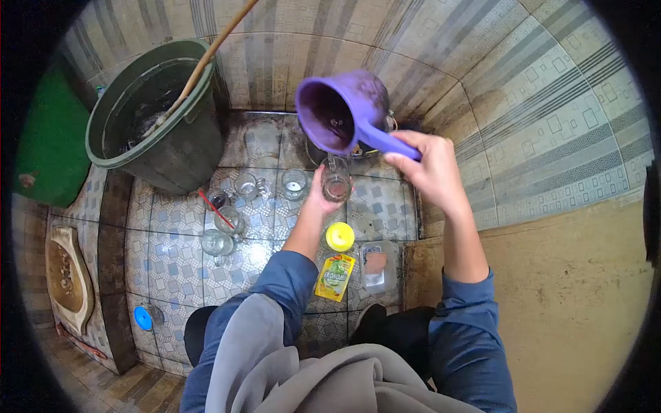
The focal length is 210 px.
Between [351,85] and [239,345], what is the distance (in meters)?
0.37

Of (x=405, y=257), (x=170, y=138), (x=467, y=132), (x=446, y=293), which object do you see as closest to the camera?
(x=446, y=293)

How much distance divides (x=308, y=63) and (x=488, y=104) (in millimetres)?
561

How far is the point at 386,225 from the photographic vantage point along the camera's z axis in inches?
31.26

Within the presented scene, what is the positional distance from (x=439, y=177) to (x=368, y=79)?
206mm

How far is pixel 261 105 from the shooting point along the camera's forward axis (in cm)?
71.2

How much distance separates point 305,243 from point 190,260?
487 mm

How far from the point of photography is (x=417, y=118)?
2.601 feet

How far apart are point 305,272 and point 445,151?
0.30 meters

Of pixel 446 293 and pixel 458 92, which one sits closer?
pixel 446 293

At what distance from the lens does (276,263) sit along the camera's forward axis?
13.80 inches

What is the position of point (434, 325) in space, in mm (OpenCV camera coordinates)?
(164, 188, 290)

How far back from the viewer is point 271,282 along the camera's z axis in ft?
1.06

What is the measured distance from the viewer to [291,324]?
28.1cm

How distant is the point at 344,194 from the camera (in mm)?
501

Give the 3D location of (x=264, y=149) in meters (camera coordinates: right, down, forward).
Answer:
(-0.264, -0.237, 0.731)

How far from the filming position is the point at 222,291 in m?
0.60

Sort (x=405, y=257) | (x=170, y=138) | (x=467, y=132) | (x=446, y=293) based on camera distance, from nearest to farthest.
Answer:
(x=446, y=293)
(x=170, y=138)
(x=467, y=132)
(x=405, y=257)

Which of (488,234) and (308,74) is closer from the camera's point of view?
(488,234)

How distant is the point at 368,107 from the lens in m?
0.29

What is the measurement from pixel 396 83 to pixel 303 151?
427 millimetres

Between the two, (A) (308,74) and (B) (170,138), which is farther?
(A) (308,74)

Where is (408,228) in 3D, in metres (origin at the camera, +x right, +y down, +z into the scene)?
(0.289, 0.061, 0.814)
